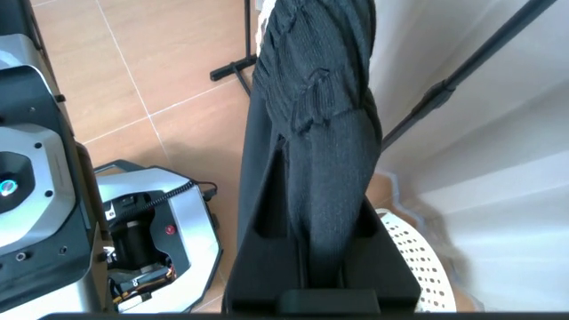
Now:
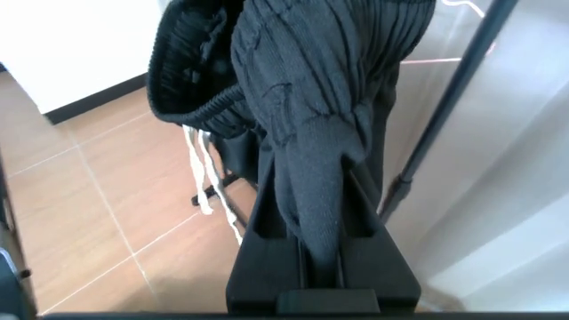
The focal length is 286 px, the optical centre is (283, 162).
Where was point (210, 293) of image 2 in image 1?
[220, 162]
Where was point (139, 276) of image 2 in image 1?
[153, 136]
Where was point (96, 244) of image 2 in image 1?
[114, 99]
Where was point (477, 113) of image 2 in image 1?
[556, 31]
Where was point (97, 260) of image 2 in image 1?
[115, 113]
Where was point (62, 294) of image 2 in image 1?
[84, 138]
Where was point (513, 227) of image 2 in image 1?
[528, 162]
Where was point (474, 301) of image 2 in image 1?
[458, 219]
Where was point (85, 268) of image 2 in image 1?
[104, 118]
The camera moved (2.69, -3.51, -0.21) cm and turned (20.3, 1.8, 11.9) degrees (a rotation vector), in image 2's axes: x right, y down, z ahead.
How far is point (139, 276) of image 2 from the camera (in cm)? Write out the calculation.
Same point in image 1: (153, 136)
Lens distortion: small
Without the rotation = (153, 136) rotated by (-20.3, -1.8, -11.9) degrees = (143, 270)
Parallax in y = 270 - 276 = -6 px, too small to triangulate
Depth by eye ~ 120.9 cm
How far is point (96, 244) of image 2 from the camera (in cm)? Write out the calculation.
Same point in image 1: (114, 99)
Lens distortion: small
Without the rotation = (114, 99) rotated by (-20.3, -1.8, -11.9) degrees = (101, 239)
Parallax in x = 101 - 96 = 5 px, too small to triangulate
Depth by eye ~ 128.4 cm
